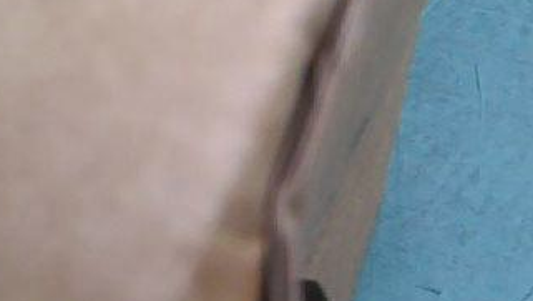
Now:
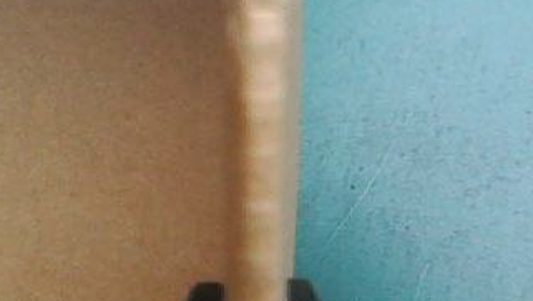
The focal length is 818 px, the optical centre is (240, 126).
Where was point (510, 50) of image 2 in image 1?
out of view
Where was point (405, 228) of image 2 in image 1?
out of view
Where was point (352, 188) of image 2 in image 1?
out of view
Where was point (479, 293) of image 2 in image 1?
out of view
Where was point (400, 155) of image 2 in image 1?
out of view
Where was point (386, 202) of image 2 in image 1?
out of view
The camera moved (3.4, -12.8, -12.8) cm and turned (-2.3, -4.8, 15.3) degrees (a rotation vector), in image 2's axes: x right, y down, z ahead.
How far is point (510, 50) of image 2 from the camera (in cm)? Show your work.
Same point in image 1: out of view, so can't triangulate
Depth by eye ≈ 38.3 cm
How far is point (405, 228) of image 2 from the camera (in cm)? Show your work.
Same point in image 1: out of view, so can't triangulate
Depth by eye ≈ 37.3 cm
